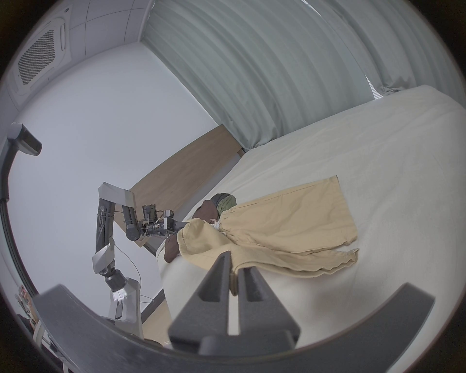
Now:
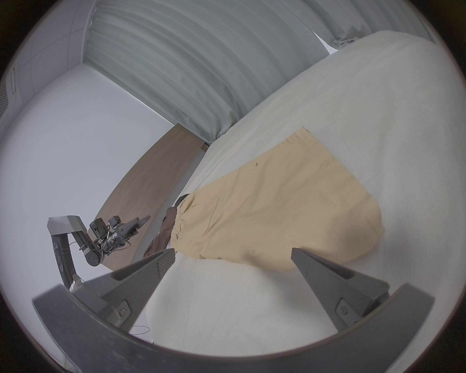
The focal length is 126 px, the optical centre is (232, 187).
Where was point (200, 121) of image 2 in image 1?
[243, 128]
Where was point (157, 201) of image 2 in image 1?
[190, 189]
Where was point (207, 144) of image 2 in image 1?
[244, 150]
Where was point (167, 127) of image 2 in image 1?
[211, 124]
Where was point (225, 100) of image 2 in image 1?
[271, 116]
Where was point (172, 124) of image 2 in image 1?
[216, 124]
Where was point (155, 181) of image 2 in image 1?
[192, 171]
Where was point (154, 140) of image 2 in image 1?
[198, 134]
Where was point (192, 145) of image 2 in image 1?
[231, 147]
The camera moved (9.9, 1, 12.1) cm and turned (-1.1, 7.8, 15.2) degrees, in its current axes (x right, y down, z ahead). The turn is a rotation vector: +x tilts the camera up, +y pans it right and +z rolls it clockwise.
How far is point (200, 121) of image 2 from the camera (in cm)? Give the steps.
Match in image 1: (243, 128)
Lens distortion: too large to triangulate
Depth ~ 123.3 cm
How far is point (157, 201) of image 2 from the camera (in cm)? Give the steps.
Match in image 1: (190, 189)
Lens distortion: too large to triangulate
Depth ~ 94.0 cm
